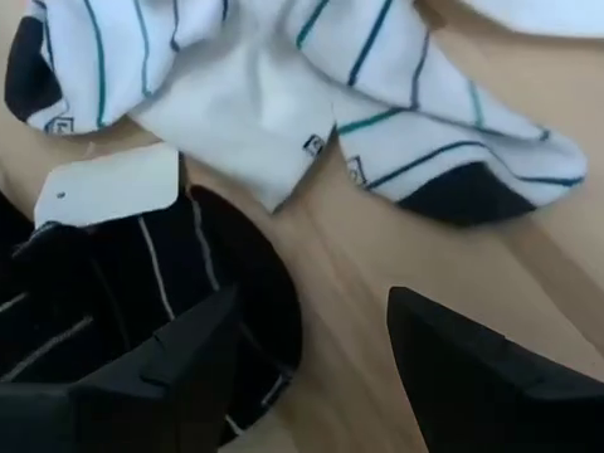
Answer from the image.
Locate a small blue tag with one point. The camera can't see the small blue tag from here.
